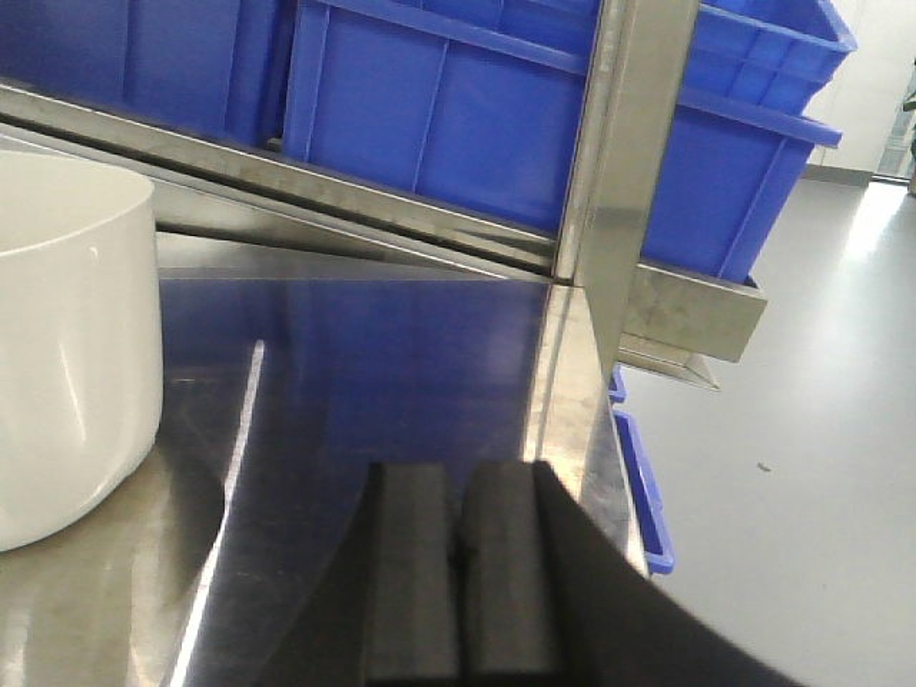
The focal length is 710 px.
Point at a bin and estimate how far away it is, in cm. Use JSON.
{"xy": [65, 344], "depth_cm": 23.1}
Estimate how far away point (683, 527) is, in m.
1.67
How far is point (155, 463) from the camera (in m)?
0.31
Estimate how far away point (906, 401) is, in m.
2.30
